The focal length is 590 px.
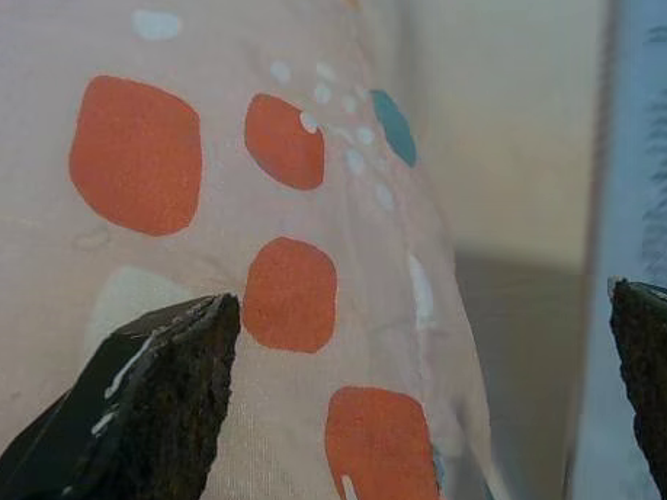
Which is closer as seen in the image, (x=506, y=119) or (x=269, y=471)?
(x=269, y=471)

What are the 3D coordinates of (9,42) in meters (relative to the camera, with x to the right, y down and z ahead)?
(-0.067, -0.043, 0.127)

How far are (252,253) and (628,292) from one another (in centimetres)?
7.9

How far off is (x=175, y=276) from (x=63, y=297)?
22mm

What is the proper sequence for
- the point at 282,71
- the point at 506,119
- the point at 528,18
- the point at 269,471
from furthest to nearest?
the point at 528,18 → the point at 506,119 → the point at 282,71 → the point at 269,471

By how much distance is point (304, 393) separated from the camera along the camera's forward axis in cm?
12.9

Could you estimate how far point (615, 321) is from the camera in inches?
4.10

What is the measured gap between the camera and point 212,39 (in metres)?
0.157

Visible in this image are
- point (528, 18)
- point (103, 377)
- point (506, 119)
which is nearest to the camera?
point (103, 377)

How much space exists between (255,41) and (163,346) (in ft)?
0.373

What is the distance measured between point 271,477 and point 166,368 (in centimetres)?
4.7

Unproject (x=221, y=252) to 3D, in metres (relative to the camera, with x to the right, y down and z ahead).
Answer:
(-0.024, 0.001, 0.132)

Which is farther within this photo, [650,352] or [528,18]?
[528,18]

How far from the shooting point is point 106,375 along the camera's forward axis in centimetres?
7.5

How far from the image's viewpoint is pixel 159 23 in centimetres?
14.9

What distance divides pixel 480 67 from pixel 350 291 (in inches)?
10.66

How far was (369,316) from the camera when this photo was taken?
15.2 cm

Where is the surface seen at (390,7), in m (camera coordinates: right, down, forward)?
(0.042, -0.177, 0.432)

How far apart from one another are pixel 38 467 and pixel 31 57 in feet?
0.312

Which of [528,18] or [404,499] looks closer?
[404,499]

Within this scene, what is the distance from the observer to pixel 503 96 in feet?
1.153

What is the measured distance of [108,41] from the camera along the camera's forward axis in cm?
13.9

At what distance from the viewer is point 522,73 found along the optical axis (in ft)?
1.205
